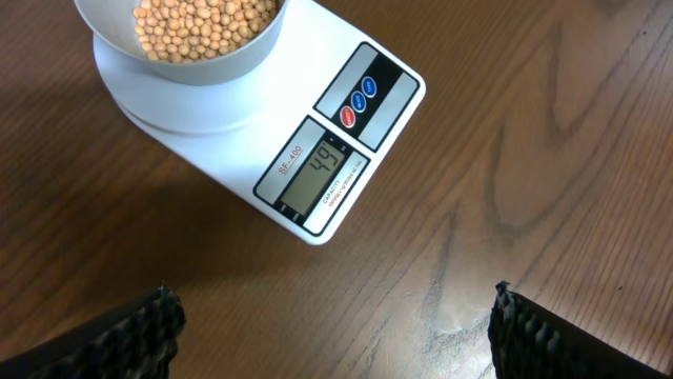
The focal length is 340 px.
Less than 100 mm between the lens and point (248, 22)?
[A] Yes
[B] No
B
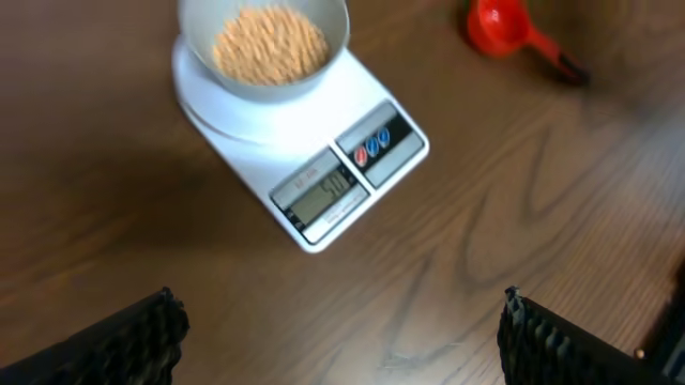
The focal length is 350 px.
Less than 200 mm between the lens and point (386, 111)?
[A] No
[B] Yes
A
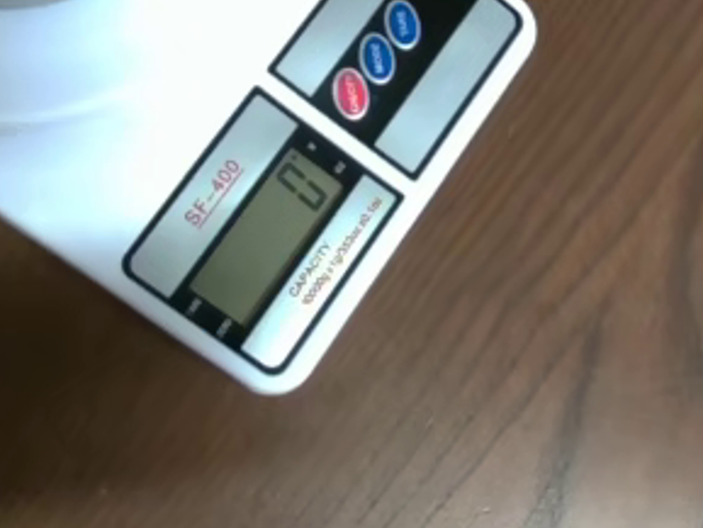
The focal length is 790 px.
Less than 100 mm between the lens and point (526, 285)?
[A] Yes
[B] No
B
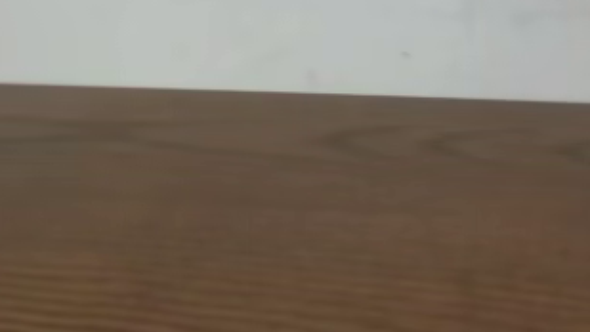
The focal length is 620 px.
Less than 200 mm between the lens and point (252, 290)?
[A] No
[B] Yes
A
